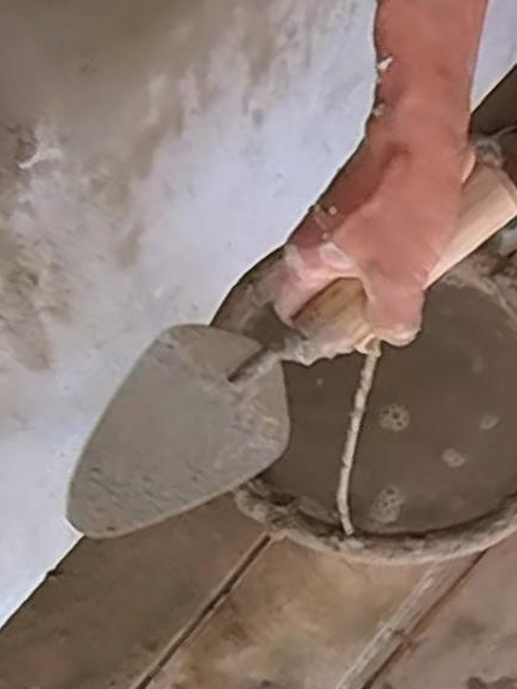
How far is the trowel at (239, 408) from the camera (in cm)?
47.1
